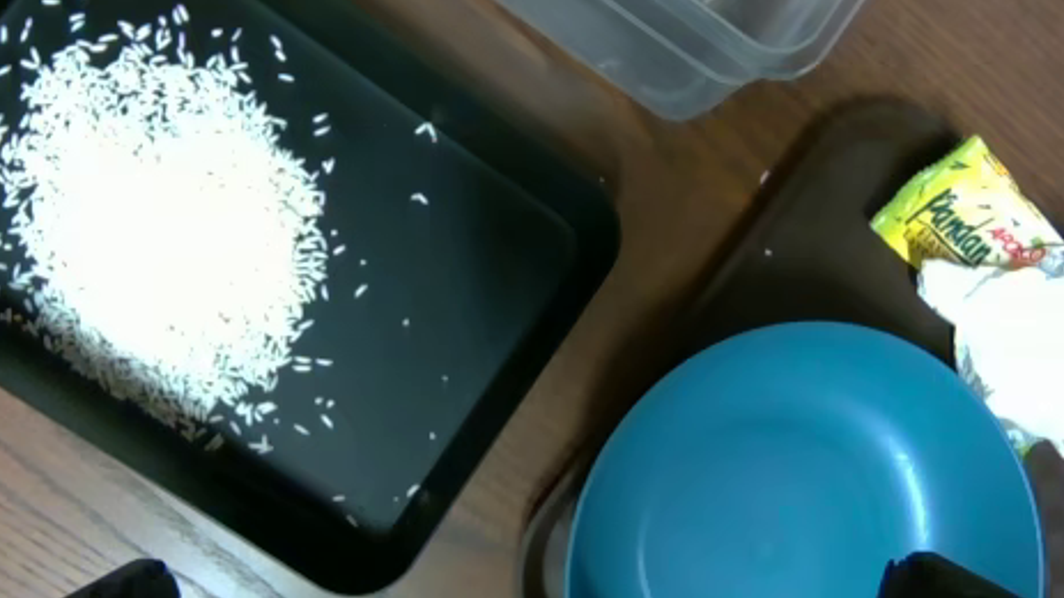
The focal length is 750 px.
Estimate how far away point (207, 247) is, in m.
0.31
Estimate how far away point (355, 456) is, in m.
0.31
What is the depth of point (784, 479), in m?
0.34
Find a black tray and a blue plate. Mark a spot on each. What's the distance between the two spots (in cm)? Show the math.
Black tray: pixel (483, 265), depth: about 32.5 cm
Blue plate: pixel (810, 458), depth: about 34.0 cm
Offset across the image: about 17.2 cm
Depth offset = 34.0 - 32.5 = 1.5 cm
Distance = sqrt(offset across the image^2 + depth offset^2) = sqrt(17.2^2 + 1.5^2) = 17.3 cm
